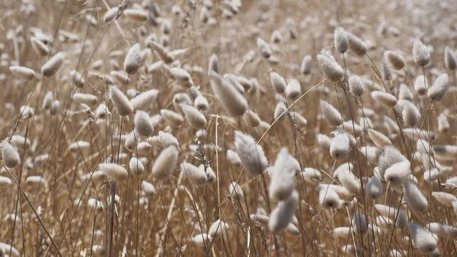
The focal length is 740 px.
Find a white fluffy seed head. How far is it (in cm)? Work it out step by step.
Pixel: (282, 176)
Opposite edges: (279, 200), (286, 149)
Apparent span = √((286 − 279)² + (200 − 149)²) = 51 px
Physical span ≈ 3.0 cm
Distance from the camera = focal length × physical span ÷ apparent span = 740 × 3.0 ÷ 51 = 43.5 cm
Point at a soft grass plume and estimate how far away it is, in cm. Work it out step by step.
Pixel: (250, 154)
Opposite edges: (237, 130), (260, 173)
Apparent span = √((260 − 237)² + (173 − 130)²) = 49 px
Physical span ≈ 3.0 cm
Distance from the camera = focal length × physical span ÷ apparent span = 740 × 3.0 ÷ 49 = 45.3 cm
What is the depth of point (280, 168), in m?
0.43
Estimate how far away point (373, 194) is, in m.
0.55
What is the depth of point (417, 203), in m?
0.54
